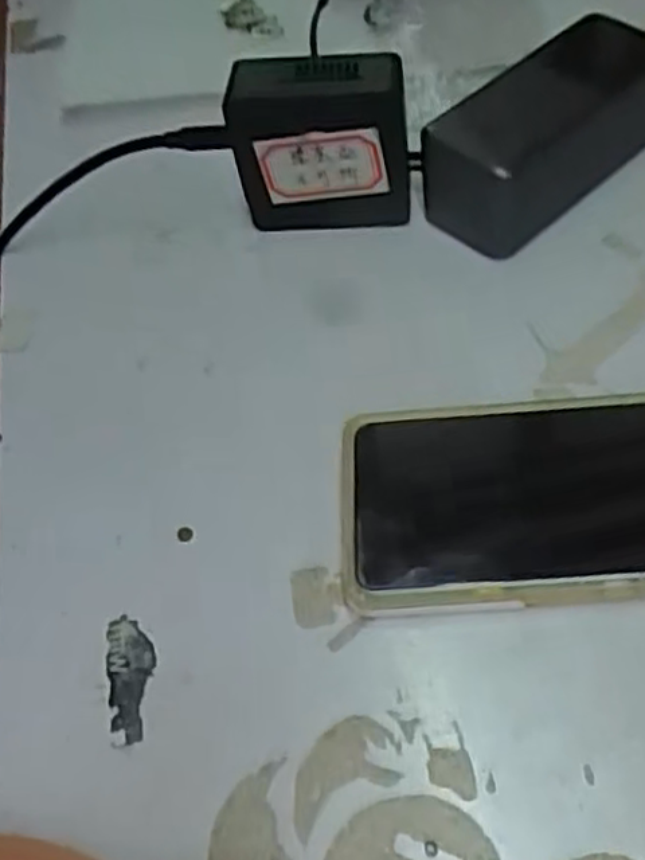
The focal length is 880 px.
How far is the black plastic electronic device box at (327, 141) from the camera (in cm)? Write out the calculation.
Edges: (228, 137), (407, 137)
Physical span ≈ 8.3 cm
Apparent span = 407 − 228 = 179 px
Depth = focal length × physical span ÷ apparent span = 880 × 8.3 ÷ 179 = 40.8 cm
